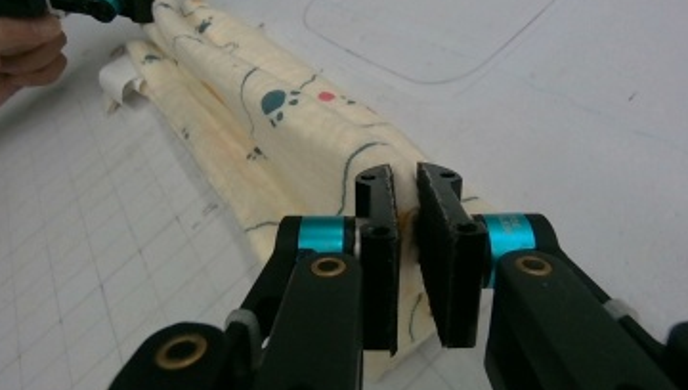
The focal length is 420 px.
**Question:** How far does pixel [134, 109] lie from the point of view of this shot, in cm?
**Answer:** 29.0 centimetres

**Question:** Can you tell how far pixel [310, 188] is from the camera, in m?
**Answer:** 0.161 metres

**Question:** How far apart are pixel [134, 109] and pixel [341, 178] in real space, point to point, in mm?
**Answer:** 222 millimetres

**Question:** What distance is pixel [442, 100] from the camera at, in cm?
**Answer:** 18.3 centimetres

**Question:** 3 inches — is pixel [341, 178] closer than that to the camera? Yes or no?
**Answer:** no

